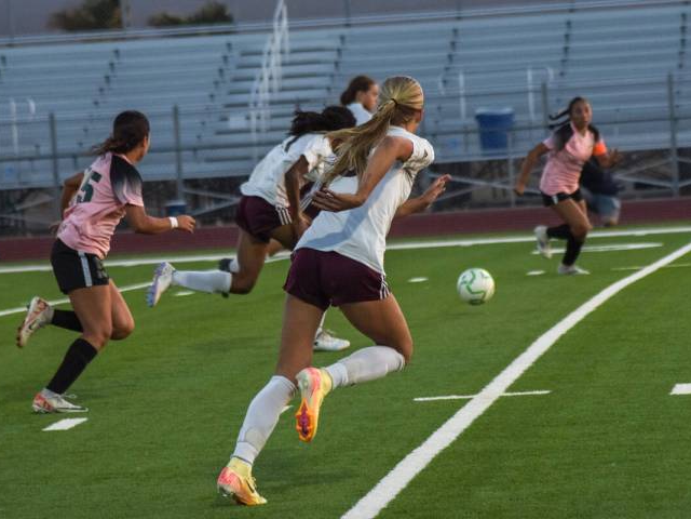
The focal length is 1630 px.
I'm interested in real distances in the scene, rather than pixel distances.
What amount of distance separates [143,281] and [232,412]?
11.7 metres

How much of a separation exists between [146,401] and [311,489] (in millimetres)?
3121

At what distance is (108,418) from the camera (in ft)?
30.3

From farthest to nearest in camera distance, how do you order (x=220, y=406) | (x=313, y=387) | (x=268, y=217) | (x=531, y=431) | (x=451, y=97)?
(x=451, y=97)
(x=268, y=217)
(x=220, y=406)
(x=531, y=431)
(x=313, y=387)

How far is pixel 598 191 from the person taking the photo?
91.3ft

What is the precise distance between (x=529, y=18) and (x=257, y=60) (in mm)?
6369

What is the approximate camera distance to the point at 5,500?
7.11 metres

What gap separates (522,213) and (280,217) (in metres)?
17.5

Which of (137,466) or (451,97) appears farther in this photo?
(451,97)

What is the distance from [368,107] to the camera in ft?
43.6

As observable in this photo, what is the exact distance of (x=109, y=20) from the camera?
40.4 m

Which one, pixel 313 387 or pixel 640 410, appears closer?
pixel 313 387

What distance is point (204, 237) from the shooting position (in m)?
29.7

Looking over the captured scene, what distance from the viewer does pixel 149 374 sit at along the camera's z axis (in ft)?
36.5

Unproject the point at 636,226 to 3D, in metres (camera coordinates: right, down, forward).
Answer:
(4.86, -0.55, 27.24)

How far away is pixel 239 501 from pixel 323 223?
4.07ft

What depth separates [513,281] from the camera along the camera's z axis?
1685 cm

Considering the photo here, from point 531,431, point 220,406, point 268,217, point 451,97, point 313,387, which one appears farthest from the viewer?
point 451,97

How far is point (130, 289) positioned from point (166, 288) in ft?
23.4

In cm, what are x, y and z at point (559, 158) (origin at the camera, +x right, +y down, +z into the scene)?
(232, -109, 1765)

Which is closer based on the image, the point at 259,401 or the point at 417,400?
the point at 259,401

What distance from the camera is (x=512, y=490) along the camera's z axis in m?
6.65

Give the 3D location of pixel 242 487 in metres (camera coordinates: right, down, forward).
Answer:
(-0.41, 0.90, 6.50)
